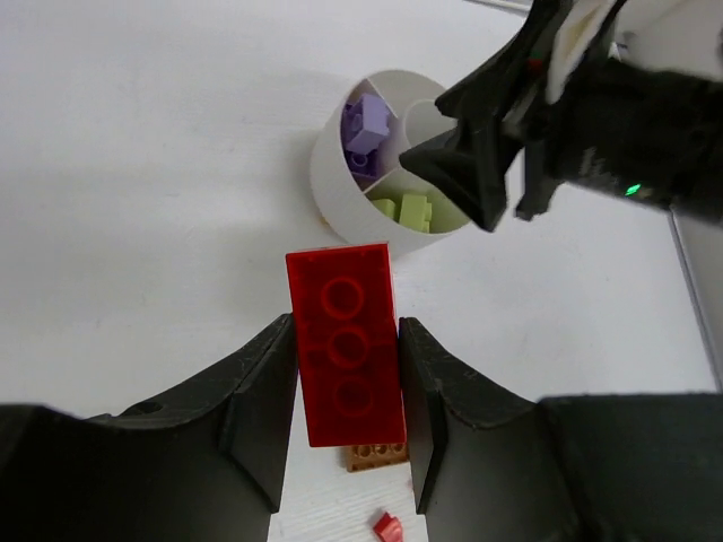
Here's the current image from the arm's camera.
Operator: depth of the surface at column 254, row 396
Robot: 87 millimeters.
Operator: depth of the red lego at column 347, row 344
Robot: 139 millimeters.
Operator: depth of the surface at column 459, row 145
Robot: 240 millimeters.
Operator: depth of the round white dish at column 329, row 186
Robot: 360 millimeters.
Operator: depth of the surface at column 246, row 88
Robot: 411 millimeters.
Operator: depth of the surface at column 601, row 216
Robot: 604 millimeters.
